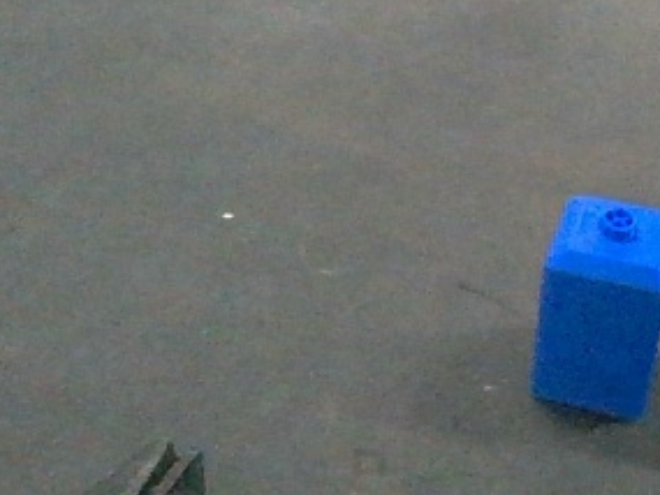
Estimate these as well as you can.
Input: what is distance of the surface at (121, 133) to the camera
(Unit: centimetres) Roughly is fine.
Output: 54
Input: what is distance of the surface at (188, 119) to the camera
(Unit: centimetres) Roughly is fine.
Output: 55
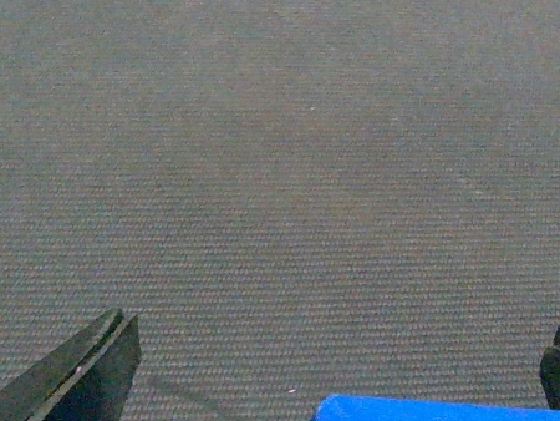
Input: what is distance of the surface at (527, 269) to the camera
(Unit: centimetres) Roughly is fine.
Output: 16
Input: what is distance of the surface at (106, 290) to the camera
(Unit: centimetres) Roughly is fine.
Output: 16
